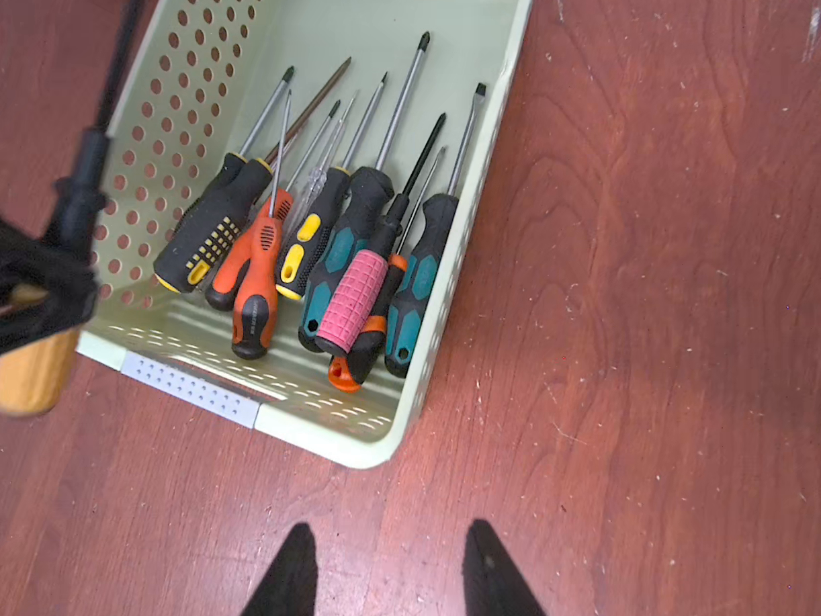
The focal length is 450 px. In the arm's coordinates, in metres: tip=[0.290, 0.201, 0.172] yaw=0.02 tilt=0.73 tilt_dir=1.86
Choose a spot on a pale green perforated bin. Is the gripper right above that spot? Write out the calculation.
Pale green perforated bin: at (343, 447)
Where the gripper would land: (472, 466)
Gap right in the image ≈ -0.046 m
Gap up in the image ≈ 0.014 m
Image right, in the arm's axes = (cos(yaw), sin(yaw)) = (cos(0.02), sin(0.02)) = (1.000, 0.020)
Image up, in the arm's axes = (-sin(yaw), cos(yaw)) = (-0.020, 1.000)
Move = gap right × image right + gap up × image up = -0.046 × (1.000, 0.020) + 0.014 × (-0.020, 1.000) = (-0.046, 0.013) m
Goal = tip + move = (0.290, 0.201) + (-0.046, 0.013) = (0.244, 0.214) m
Length of the move = √((-0.046)² + 0.013²) = 0.048 m
Lined up (within 0.02 m)? 0.048 ≥ 0.02, so no
